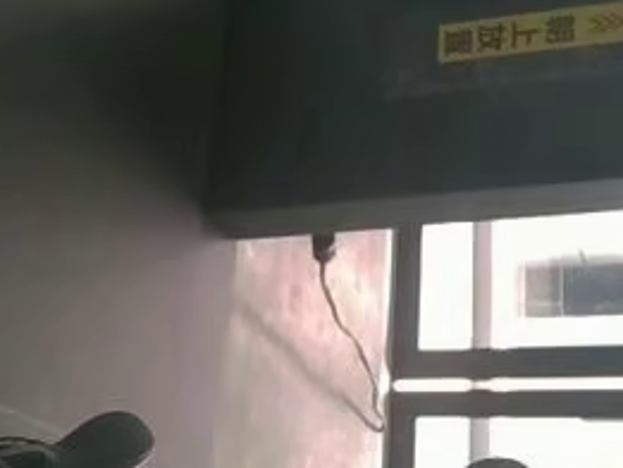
> Please tell me the depth of the point at [249, 48] as seen from the camera.
538 millimeters
> The point at [213, 87] is how far from the camera?
535 millimeters
> Along the viewing direction, how far away is the point at [36, 111]?
391 millimeters
> I'm wondering how far the point at [149, 163] is from the point at [249, 48].
103 millimeters
> Of the point at [75, 328] and the point at [469, 39], which sits deeper in the scene?
The point at [469, 39]
> camera to the point at [237, 220] distance pls
516 millimeters
> The point at [469, 39] from the point at [36, 111], distance?
212 millimeters
